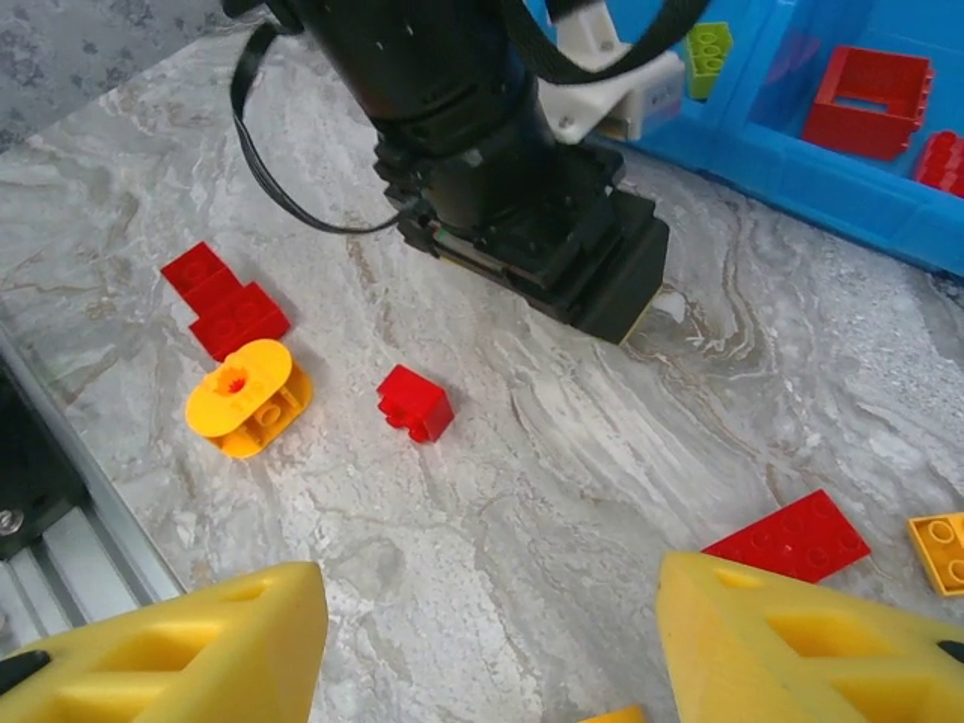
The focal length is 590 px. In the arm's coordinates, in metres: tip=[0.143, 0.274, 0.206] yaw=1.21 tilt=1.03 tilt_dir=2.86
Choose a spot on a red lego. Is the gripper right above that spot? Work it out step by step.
Red lego: at (413, 402)
Spot straight below the gripper: (547, 686)
Gap right in the image ≈ -0.056 m
Gap up in the image ≈ 0.124 m
Image right, in the arm's axes = (cos(yaw), sin(yaw)) = (cos(1.21), sin(1.21)) = (0.353, 0.936)
Image up, in the arm's axes = (-sin(yaw), cos(yaw)) = (-0.936, 0.353)
Move = gap right × image right + gap up × image up = -0.056 × (0.353, 0.936) + 0.124 × (-0.936, 0.353) = (-0.136, -0.009) m
New position = tip + move = (0.143, 0.274) + (-0.136, -0.009) = (0.007, 0.265) m
Length of the move = √((-0.136)² + (-0.009)²) = 0.136 m
Lined up (within 0.02 m)? 0.136 ≥ 0.02, so no
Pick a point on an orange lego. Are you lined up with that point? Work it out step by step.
Orange lego: at (939, 535)
Spot straight below the gripper: (547, 686)
Gap right in the image ≈ 0.172 m
Gap up in the image ≈ 0.051 m
Image right, in the arm's axes = (cos(yaw), sin(yaw)) = (cos(1.21), sin(1.21)) = (0.353, 0.936)
Image up, in the arm's axes = (-sin(yaw), cos(yaw)) = (-0.936, 0.353)
Move = gap right × image right + gap up × image up = 0.172 × (0.353, 0.936) + 0.051 × (-0.936, 0.353) = (0.013, 0.179) m
New position = tip + move = (0.143, 0.274) + (0.013, 0.179) = (0.156, 0.453) m
Length of the move = √(0.013² + 0.179²) = 0.179 m
Lined up (within 0.02 m)? 0.179 ≥ 0.02, so no
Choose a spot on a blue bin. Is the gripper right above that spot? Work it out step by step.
Blue bin: at (738, 136)
Spot straight below the gripper: (547, 686)
Gap right in the image ≈ 0.130 m
Gap up in the image ≈ 0.266 m
Image right, in the arm's axes = (cos(yaw), sin(yaw)) = (cos(1.21), sin(1.21)) = (0.353, 0.936)
Image up, in the arm's axes = (-sin(yaw), cos(yaw)) = (-0.936, 0.353)
Move = gap right × image right + gap up × image up = 0.130 × (0.353, 0.936) + 0.266 × (-0.936, 0.353) = (-0.203, 0.216) m
New position = tip + move = (0.143, 0.274) + (-0.203, 0.216) = (-0.060, 0.490) m
Length of the move = √((-0.203)² + 0.216²) = 0.296 m
Lined up (within 0.02 m)? 0.296 ≥ 0.02, so no
